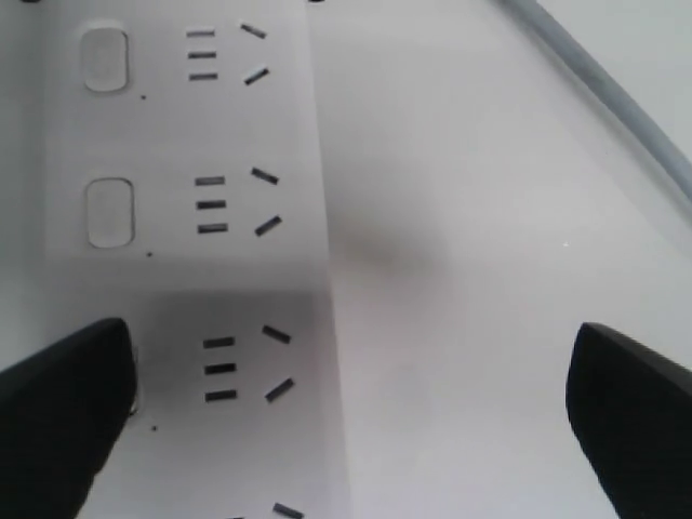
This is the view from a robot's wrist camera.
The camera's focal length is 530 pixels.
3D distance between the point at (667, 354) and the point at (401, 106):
12 cm
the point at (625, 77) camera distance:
20 cm
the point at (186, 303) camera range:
14 cm
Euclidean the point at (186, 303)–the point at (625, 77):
17 cm
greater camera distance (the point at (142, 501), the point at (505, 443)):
the point at (505, 443)
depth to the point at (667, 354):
18 cm
